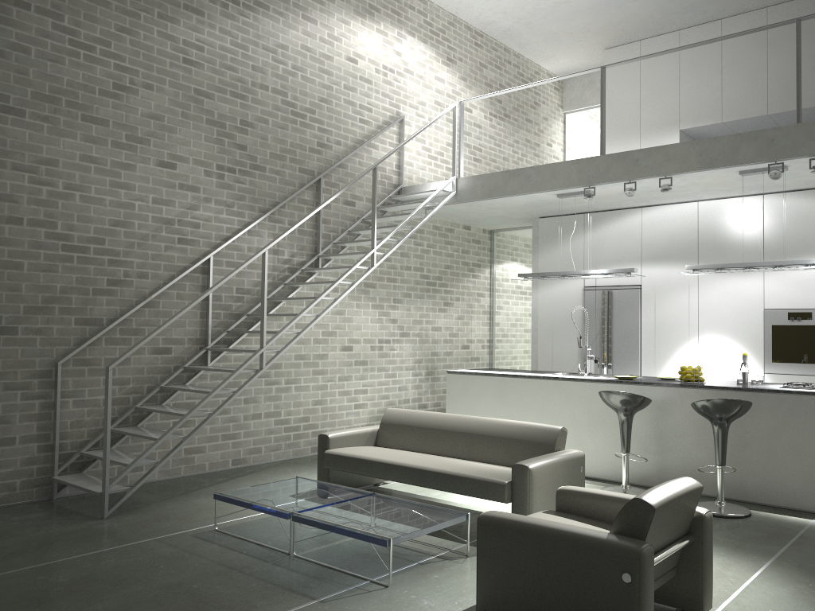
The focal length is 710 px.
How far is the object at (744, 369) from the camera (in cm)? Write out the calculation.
Edge pixels: (743, 352), (745, 386)
True size: about 31.0 cm
Size in the image = sqrt((745 - 743)^2 + (386 - 352)^2) = 34 px
Depth = focal length * true size / size in the image = 710 * 31.0 / 34 = 647.4 cm
